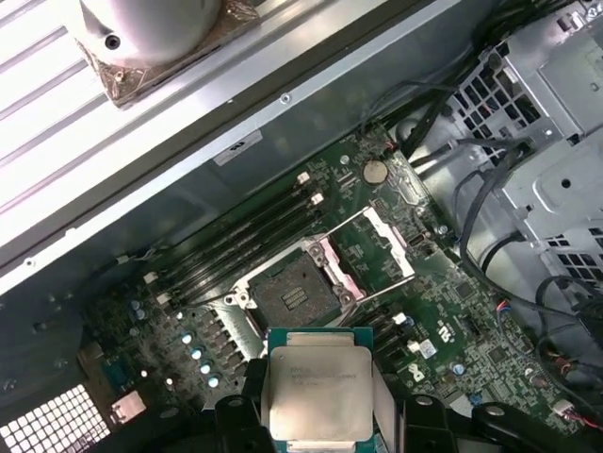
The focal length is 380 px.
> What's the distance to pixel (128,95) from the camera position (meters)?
It's roughly 0.342 meters from the lens.
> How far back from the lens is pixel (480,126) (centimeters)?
The camera is 30.8 centimeters from pixel (480,126).
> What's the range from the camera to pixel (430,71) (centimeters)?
The depth is 30.0 centimeters.
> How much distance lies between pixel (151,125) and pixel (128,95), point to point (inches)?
Somewhere around 1.3 inches.
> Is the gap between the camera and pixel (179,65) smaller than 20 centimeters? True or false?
False
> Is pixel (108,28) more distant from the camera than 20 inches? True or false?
False
